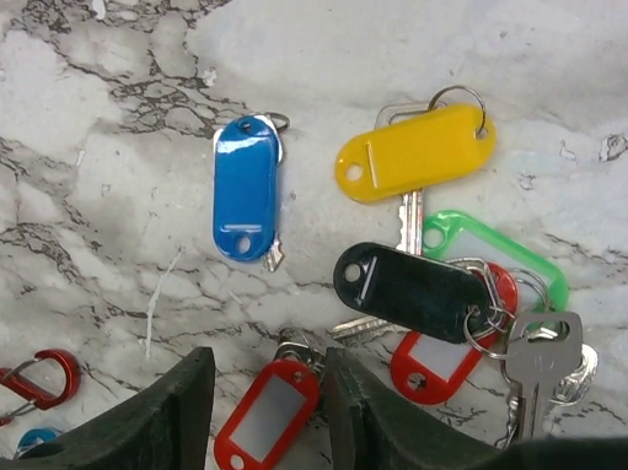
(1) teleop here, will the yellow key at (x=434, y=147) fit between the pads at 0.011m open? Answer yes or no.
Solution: no
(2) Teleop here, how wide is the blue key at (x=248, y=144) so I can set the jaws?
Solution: 0.022m
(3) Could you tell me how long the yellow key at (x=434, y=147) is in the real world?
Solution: 0.049m
